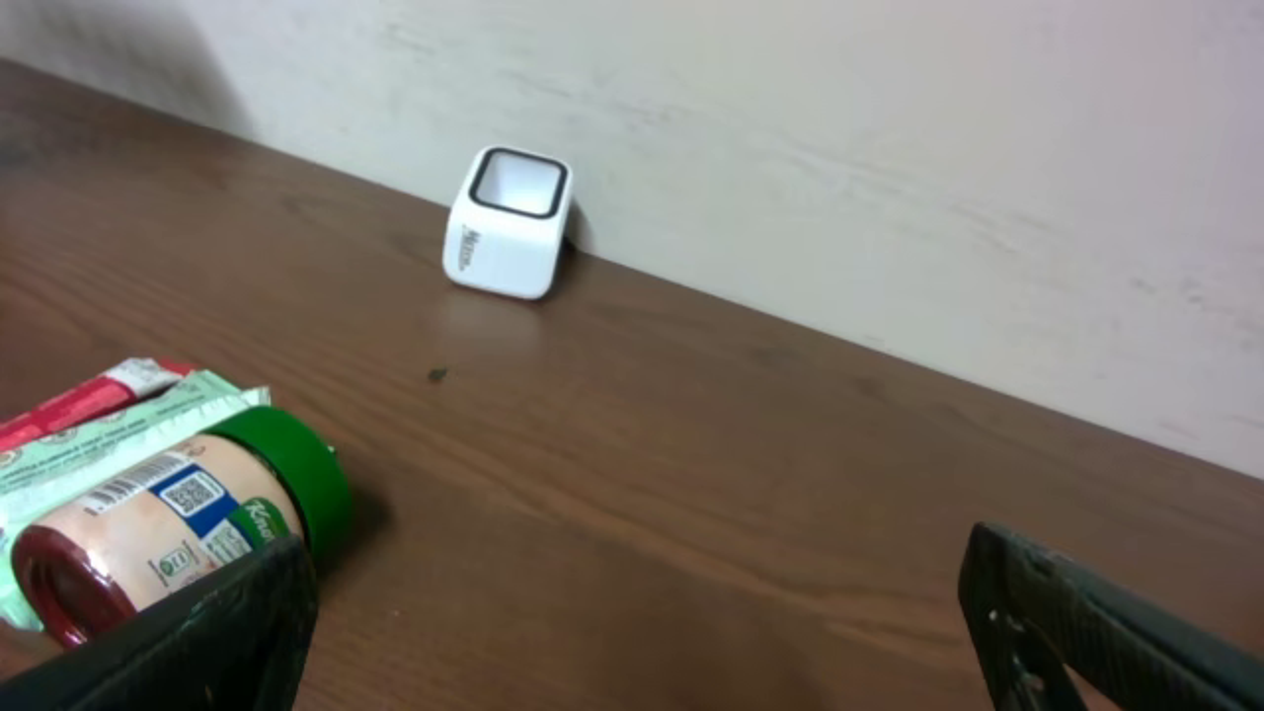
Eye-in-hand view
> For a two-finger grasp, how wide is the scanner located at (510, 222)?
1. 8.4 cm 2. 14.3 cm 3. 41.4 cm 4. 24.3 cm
1
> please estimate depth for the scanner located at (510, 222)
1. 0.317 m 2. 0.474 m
2
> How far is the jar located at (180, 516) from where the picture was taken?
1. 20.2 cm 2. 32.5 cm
1
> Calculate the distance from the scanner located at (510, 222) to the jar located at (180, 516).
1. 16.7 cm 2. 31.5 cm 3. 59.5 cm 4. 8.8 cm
2
